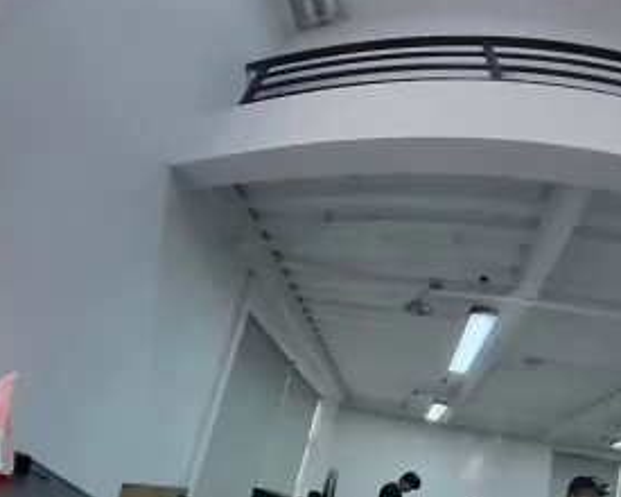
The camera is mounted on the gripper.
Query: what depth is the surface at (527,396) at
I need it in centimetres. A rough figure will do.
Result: 387
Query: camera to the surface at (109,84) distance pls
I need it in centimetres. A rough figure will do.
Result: 143
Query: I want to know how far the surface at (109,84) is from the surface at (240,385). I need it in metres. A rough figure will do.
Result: 2.31
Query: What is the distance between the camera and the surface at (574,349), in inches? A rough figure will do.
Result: 111
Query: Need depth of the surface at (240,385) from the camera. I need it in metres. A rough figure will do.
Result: 2.65
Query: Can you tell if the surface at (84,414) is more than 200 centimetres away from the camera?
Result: no
